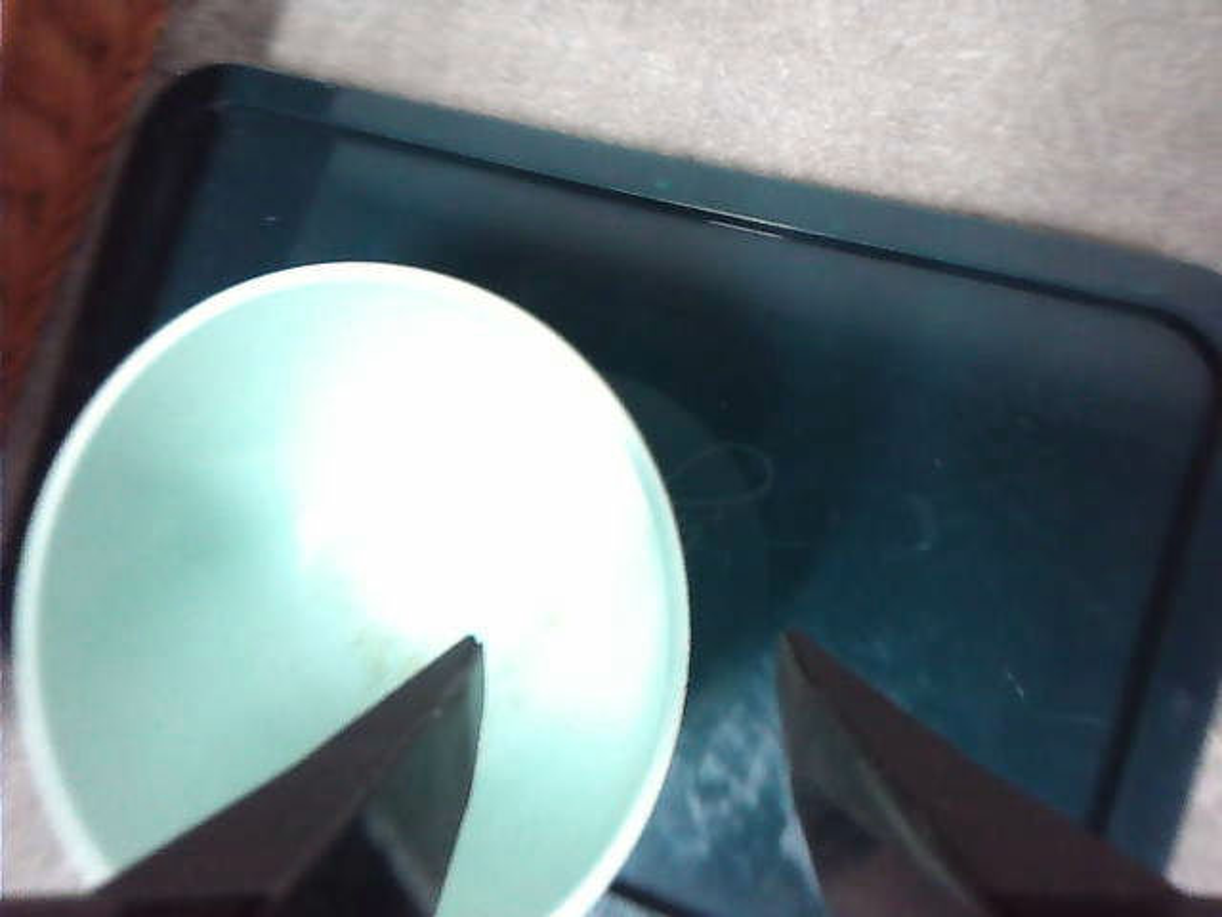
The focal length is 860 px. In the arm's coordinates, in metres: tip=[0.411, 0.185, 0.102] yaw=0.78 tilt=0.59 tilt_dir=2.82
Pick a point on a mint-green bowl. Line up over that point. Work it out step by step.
Mint-green bowl: at (354, 467)
Going straight down, the gripper lands at: (655, 655)
Error right in the picture ≈ -0.076 m
Error up in the picture ≈ 0.036 m
Picture right, in the arm's axes = (cos(yaw), sin(yaw)) = (cos(0.78), sin(0.78)) = (0.711, 0.703)
Picture up, in the arm's axes = (-sin(yaw), cos(yaw)) = (-0.703, 0.711)
Move = error right × picture right + error up × picture up = -0.076 × (0.711, 0.703) + 0.036 × (-0.703, 0.711) = (-0.079, -0.028) m
Goal = tip + move = (0.411, 0.185) + (-0.079, -0.028) = (0.332, 0.157) m
Length of the move = √((-0.079)² + (-0.028)²) = 0.084 m
Already lined up (within 0.02 m)? 0.084 ≥ 0.02, so no
